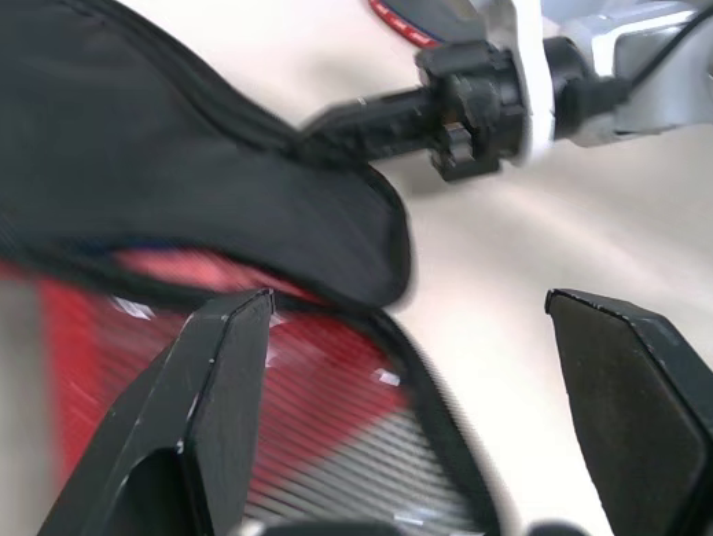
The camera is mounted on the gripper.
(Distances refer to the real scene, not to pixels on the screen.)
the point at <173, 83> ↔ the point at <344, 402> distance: 0.19 meters
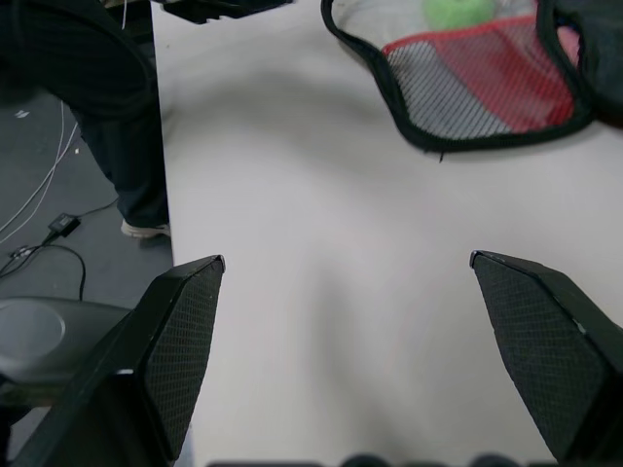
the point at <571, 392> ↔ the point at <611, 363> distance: 0.01 meters
